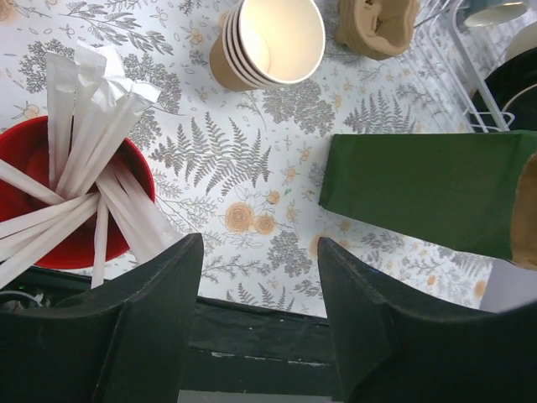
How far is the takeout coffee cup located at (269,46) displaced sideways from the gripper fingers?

right 0.8 cm

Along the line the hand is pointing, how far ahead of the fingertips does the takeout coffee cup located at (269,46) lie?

29.7 cm

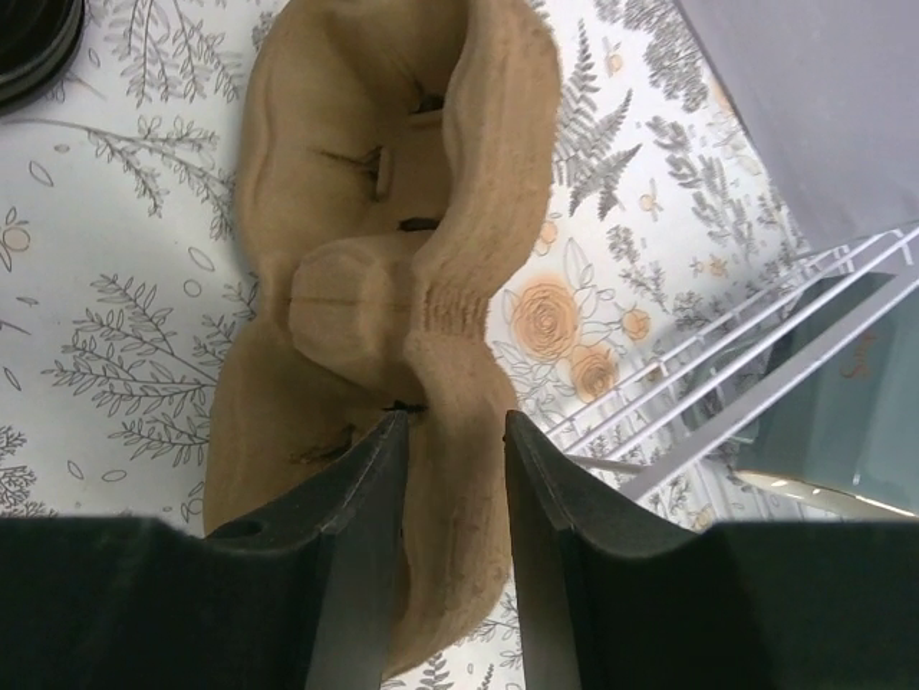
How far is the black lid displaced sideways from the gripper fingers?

left 11.9 cm

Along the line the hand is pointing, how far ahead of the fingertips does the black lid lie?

9.1 cm

